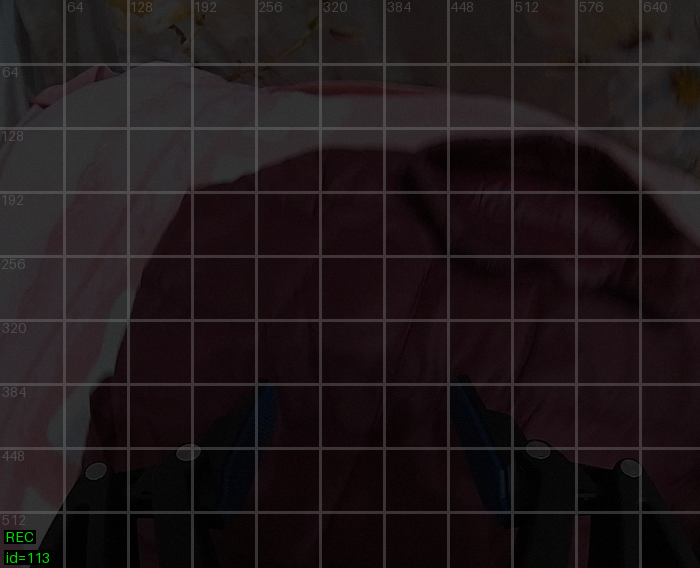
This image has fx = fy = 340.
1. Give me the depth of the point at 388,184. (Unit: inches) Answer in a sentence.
That's 9.3 inches.
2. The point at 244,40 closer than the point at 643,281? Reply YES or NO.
NO
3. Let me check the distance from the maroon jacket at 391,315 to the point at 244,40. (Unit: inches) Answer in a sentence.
My estimate is 15.8 inches.
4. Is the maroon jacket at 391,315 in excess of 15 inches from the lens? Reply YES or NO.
NO
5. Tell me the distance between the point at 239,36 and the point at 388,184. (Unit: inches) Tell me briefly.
Straight line: 12.5 inches.
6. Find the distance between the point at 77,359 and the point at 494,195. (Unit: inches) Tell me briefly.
Somewhere around 12.4 inches.
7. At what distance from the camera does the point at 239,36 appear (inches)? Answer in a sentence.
The depth is 13.2 inches.
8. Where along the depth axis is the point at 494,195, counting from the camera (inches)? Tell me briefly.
Close to 9.4 inches.
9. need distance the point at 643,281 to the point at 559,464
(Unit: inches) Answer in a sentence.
It comes to 8.1 inches.
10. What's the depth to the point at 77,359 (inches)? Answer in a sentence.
The camera is 6.3 inches from the point at 77,359.
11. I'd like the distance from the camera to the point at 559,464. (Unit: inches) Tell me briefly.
2.4 inches.
